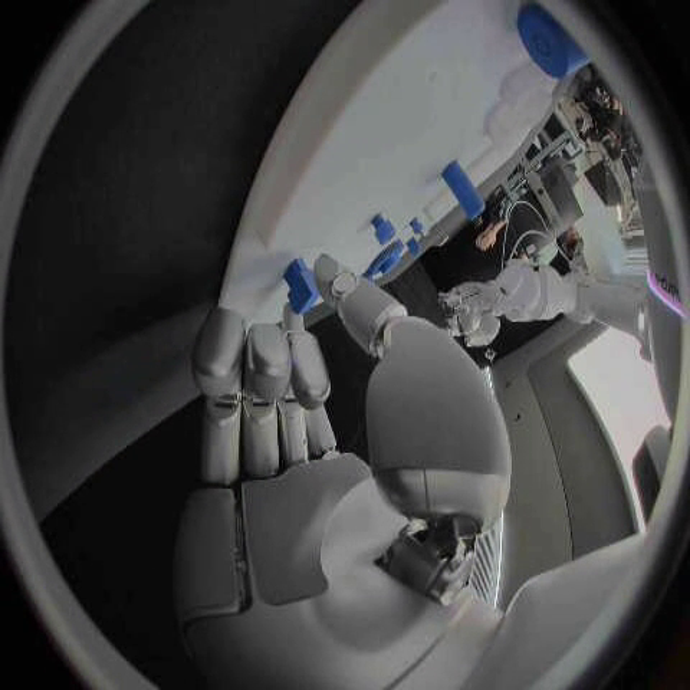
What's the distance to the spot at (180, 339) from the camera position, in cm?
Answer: 10.0
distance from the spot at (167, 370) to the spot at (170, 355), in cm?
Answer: 2.0
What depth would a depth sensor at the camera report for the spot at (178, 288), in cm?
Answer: 7.0
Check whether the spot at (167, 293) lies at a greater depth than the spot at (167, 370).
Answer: Nope
